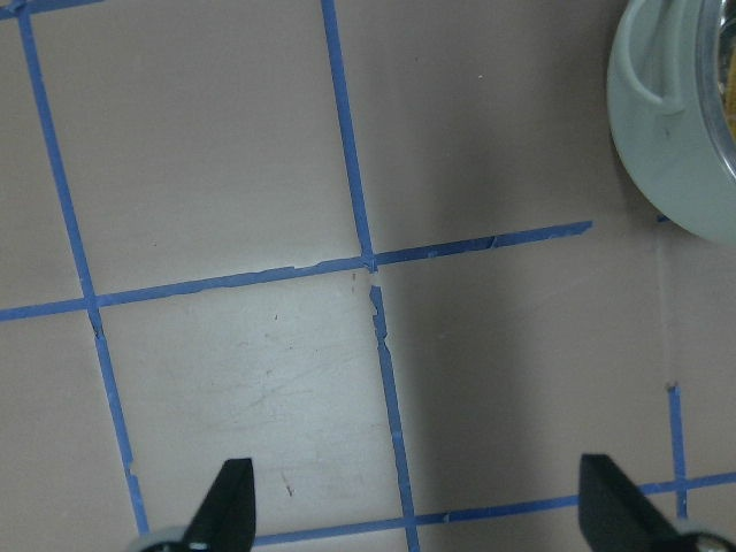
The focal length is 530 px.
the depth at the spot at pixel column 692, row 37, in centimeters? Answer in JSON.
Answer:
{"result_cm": 28.7}
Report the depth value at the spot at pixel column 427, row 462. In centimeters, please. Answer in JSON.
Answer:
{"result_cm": 46.4}
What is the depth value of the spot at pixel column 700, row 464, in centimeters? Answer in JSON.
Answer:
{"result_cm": 46.0}
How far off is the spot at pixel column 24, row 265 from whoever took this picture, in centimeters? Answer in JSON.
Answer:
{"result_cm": 44.4}
